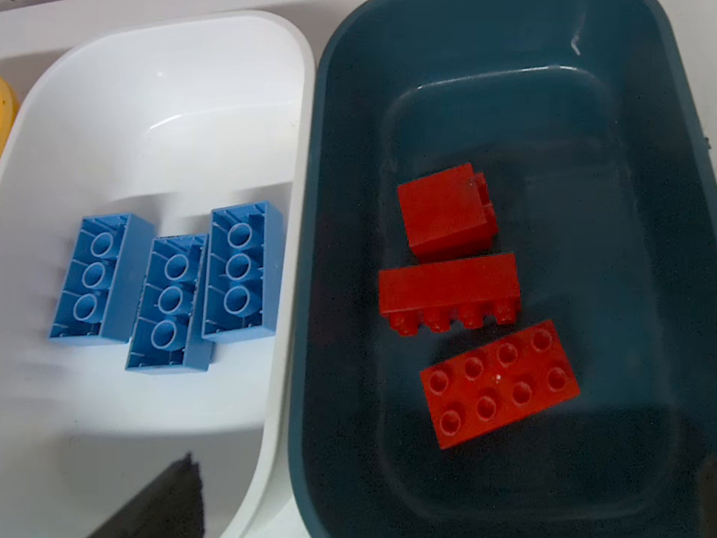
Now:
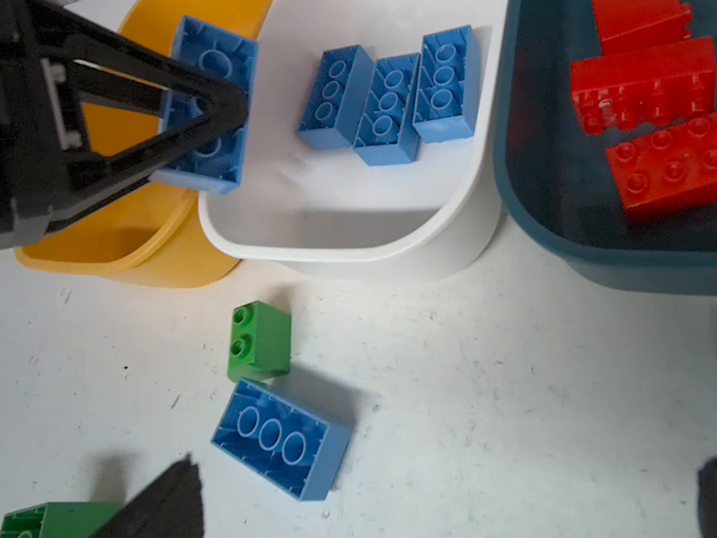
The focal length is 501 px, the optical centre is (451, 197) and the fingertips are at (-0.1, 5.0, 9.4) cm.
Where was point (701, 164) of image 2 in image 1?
[509, 398]
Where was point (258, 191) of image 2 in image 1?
out of view
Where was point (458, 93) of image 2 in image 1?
[257, 289]
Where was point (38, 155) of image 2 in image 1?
out of view
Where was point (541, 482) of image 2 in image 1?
out of view
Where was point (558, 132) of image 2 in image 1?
[370, 335]
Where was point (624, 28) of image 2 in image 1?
[431, 231]
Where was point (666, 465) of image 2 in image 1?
out of view
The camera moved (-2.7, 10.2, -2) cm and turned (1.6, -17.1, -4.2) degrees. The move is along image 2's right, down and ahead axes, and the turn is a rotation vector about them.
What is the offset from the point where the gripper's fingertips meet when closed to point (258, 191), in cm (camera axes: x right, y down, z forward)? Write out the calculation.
Match in image 1: out of view, so can't triangulate
Estimated depth ≈ 29.8 cm
Right of the camera = (x - centre x) * depth / focal length = (258 - 451) * 29.8 / 501 = -11.5 cm
Down from the camera = (y - centre y) * depth / focal length = (191 - 197) * 29.8 / 501 = -0.4 cm
Offset = (right, down, depth) - fingertips = (-11.5, -0.4, 29.8) - (-0.1, 5.0, 9.4) = (-11.4, -5.4, 20.4) cm
Would closing now pinch that exact spot? no
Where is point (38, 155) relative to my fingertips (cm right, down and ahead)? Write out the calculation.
Match in image 1: out of view, so can't triangulate
Estimated depth ≈ 15.0 cm
Right of the camera = (x - centre x) * depth / focal length = (38 - 451) * 15.0 / 501 = -12.4 cm
Down from the camera = (y - centre y) * depth / focal length = (155 - 197) * 15.0 / 501 = -1.3 cm
Offset = (right, down, depth) - fingertips = (-12.4, -1.3, 15.0) - (-0.1, 5.0, 9.4) = (-12.3, -6.3, 5.6) cm
Would closing now pinch that exact spot? no
